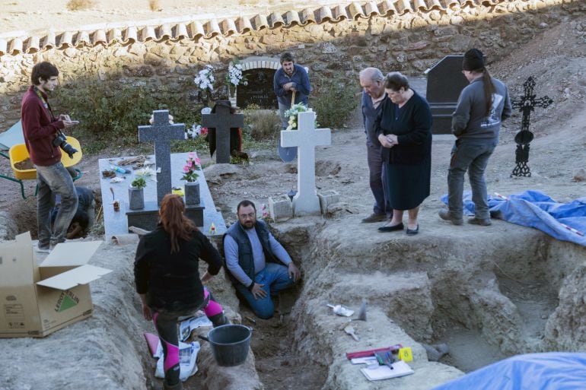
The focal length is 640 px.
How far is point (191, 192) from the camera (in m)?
7.406
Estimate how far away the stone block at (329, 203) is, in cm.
769.5
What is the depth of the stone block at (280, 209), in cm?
760.9
